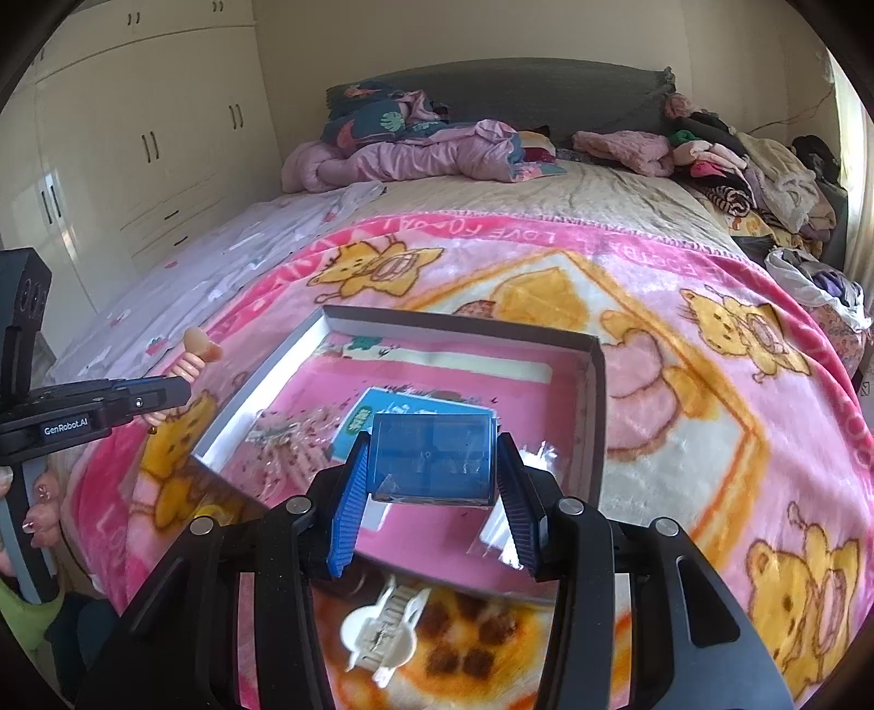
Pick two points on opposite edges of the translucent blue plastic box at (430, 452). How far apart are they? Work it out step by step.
True size ≈ 4.1 cm
Endpoints: (368, 450), (495, 456)
Size in pixels = √((495 - 368)² + (456 - 450)²) = 127 px
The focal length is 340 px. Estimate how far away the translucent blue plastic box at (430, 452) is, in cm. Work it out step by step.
Depth = focal length · true size / size in pixels = 340 · 4.1 / 127 = 11.0 cm
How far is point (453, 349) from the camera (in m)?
0.337
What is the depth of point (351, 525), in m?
0.082
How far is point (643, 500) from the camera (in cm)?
19.3
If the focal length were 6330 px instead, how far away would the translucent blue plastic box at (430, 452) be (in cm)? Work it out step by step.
Depth = focal length · true size / size in pixels = 6330 · 4.1 / 127 = 204.4 cm
